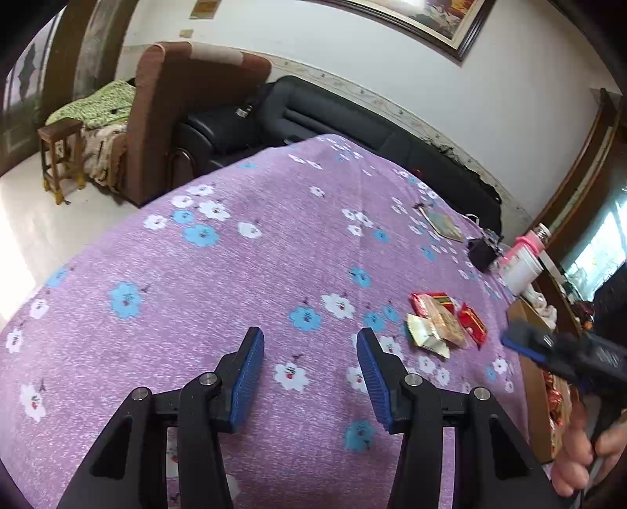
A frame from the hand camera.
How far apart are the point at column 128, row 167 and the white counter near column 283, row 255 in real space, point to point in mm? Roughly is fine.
white counter not found
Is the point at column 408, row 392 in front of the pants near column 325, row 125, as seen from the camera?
can't see any pants
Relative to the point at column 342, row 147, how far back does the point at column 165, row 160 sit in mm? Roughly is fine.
508 millimeters
